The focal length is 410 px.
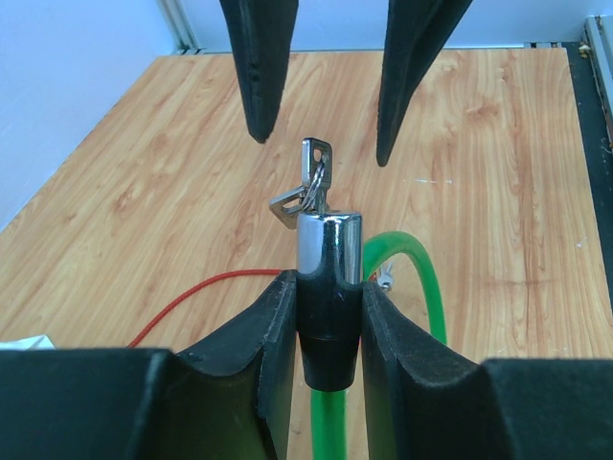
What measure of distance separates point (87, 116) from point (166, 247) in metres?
0.332

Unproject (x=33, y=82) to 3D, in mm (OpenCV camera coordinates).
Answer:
(-374, -201, 588)

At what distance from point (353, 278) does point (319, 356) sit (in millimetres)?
27

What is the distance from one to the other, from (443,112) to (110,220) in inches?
17.81

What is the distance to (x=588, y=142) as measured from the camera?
0.480 m

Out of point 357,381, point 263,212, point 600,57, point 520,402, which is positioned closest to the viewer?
point 520,402

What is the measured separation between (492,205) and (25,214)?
0.594 meters

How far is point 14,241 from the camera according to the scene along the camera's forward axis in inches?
21.39

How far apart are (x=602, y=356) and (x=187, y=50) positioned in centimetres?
85.7

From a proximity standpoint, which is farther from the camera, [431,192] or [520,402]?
[431,192]

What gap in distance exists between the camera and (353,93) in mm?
608

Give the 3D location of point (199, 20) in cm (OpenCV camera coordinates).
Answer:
(-20.8, -41.0, 82.4)

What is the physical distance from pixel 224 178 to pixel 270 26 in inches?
16.46

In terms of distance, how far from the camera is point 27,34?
576 millimetres

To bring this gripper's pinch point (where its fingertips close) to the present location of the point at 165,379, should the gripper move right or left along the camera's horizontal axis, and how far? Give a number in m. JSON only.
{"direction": "left", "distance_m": 0.022}

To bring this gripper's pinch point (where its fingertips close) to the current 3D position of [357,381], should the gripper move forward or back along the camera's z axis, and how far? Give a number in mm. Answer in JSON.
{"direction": "forward", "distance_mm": 190}

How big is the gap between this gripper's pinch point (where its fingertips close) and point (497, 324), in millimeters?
263

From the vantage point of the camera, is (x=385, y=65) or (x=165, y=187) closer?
(x=385, y=65)

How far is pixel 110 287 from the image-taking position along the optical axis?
0.464 m

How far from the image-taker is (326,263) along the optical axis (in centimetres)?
12.5

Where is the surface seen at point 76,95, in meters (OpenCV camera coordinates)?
(-0.351, -0.206, 0.653)

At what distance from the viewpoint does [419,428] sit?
54mm

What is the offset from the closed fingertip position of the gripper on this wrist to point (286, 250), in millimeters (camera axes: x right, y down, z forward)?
(-29, 2, 300)

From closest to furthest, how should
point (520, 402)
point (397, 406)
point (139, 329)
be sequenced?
point (520, 402) → point (397, 406) → point (139, 329)

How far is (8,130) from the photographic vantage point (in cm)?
56.3

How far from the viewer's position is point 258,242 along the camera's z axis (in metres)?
0.464

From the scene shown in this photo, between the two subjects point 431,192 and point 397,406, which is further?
point 431,192
